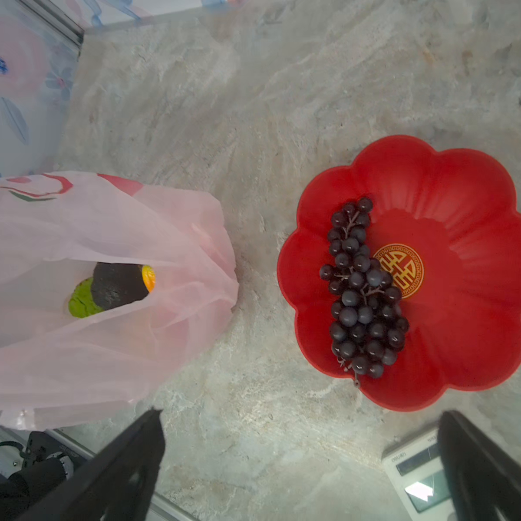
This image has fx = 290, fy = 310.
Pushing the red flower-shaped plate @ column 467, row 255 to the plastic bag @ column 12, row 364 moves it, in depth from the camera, closer
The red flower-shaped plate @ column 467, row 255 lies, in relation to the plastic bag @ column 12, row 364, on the right side of it in the image.
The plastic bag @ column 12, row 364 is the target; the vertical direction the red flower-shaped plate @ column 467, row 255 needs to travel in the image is down.
